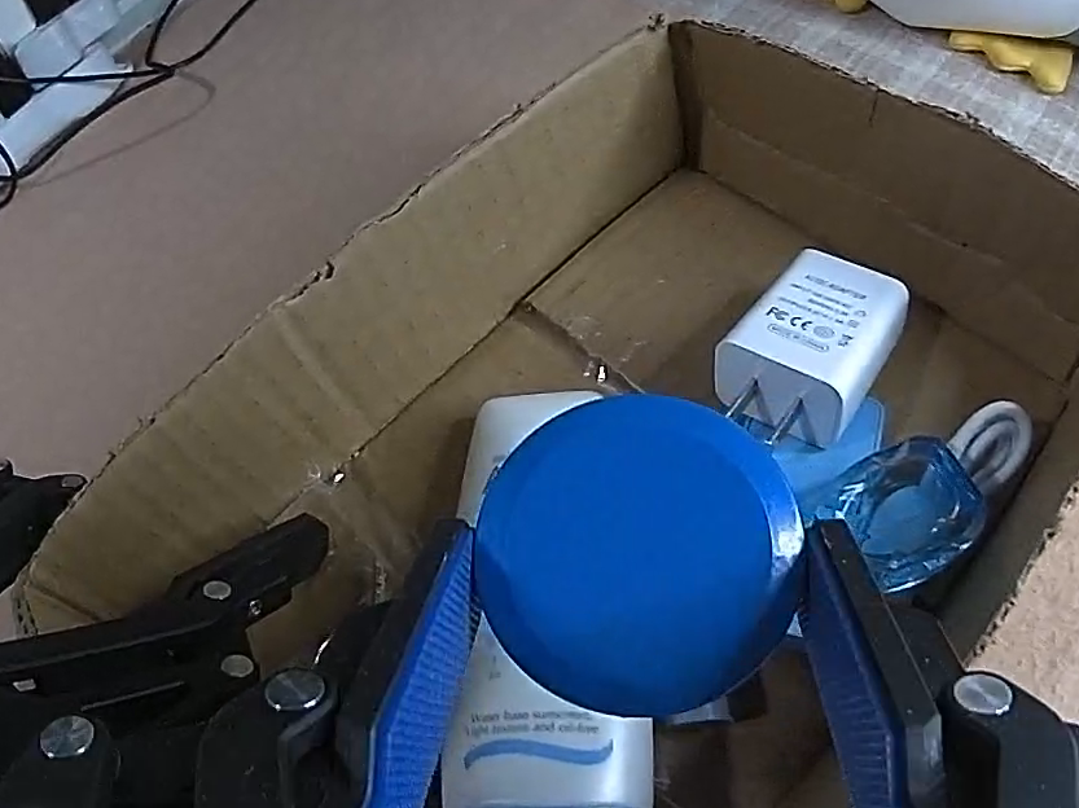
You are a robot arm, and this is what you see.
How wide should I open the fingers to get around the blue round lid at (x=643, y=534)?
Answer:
4.7 cm.
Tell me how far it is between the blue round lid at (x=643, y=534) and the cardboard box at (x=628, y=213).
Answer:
17.0 cm.
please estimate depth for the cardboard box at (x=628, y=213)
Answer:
26.5 cm.
